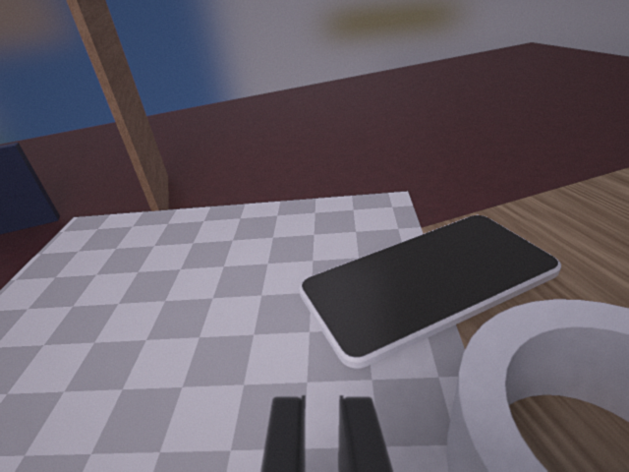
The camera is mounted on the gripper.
Prompt: Say the depth of the phone at (422, 287).
[A] 9.8 centimeters [B] 6.2 centimeters [C] 24.1 centimeters [D] 15.4 centimeters
Response: [C] 24.1 centimeters

Prompt: Which is closest to the camera between the surface at (192, 237) and the surface at (304, 151)?
[A] the surface at (192, 237) [B] the surface at (304, 151)
Response: [A] the surface at (192, 237)

Prompt: Give the 3D distance separating the phone at (422, 287) and the surface at (192, 237).
[A] 19.9 centimeters [B] 36.5 centimeters
Response: [A] 19.9 centimeters

Prompt: Could you estimate how far the surface at (494, 196) is from the camera?
[A] 206.4 centimeters [B] 442.2 centimeters [C] 947.4 centimeters
Response: [A] 206.4 centimeters

